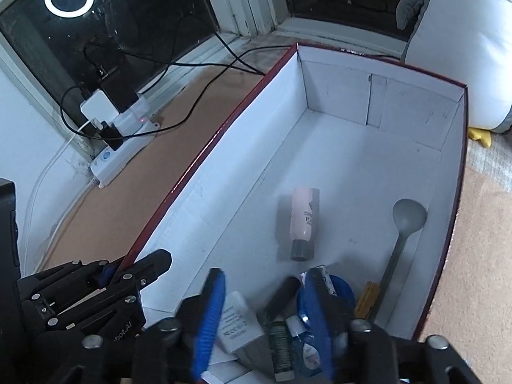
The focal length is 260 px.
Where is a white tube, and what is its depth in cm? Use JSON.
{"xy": [236, 323], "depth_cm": 20.7}
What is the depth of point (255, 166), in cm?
28.0
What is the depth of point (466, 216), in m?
0.220
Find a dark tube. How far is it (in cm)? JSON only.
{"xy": [280, 346], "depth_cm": 19.8}
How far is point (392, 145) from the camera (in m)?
0.279
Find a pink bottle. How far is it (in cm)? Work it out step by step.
Position in the image: (304, 220)
Opposite edges: (300, 261), (305, 186)
Apparent size = sqrt((305 - 300)**2 + (261 - 186)**2) = 75 px
Real size ~ 7.4 cm
Distance = focal length * real size / apparent size = 260 * 7.4 / 75 = 25.7 cm
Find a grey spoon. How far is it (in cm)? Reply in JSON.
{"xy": [405, 227], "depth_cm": 22.8}
